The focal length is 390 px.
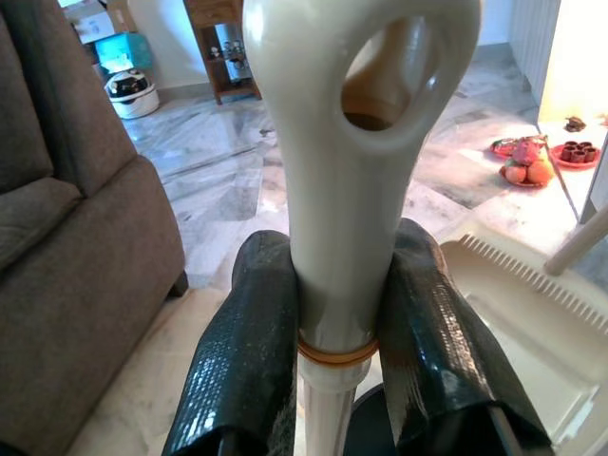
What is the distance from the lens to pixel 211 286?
47.27 inches

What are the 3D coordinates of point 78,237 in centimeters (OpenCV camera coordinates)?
(-46.7, 2.2, 79.1)

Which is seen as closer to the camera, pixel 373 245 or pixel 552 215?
pixel 373 245

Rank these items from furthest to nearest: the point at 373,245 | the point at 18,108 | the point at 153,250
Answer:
the point at 153,250 > the point at 18,108 > the point at 373,245

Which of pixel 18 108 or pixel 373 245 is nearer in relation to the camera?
pixel 373 245

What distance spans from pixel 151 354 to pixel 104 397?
141 millimetres

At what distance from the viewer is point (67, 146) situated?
80.1 cm

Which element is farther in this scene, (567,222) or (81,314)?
(567,222)

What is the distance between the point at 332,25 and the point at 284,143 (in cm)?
2.8

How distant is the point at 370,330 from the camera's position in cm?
8.9

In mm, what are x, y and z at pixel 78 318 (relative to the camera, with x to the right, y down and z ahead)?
(-465, 188, 787)

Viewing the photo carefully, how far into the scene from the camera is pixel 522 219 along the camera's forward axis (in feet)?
3.85

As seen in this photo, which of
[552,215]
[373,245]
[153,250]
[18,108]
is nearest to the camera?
[373,245]

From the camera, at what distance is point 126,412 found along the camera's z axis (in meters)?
0.91

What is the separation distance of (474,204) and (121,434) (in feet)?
3.86

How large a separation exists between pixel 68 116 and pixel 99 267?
0.32 meters

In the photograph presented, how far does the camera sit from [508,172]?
1307 millimetres

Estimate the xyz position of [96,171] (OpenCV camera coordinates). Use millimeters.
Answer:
(-454, -118, 834)

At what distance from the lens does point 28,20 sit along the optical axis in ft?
2.50

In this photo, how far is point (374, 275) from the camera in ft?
0.25

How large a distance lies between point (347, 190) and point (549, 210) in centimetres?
134.2

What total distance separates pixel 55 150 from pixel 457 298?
919mm

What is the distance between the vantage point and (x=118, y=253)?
2.815ft
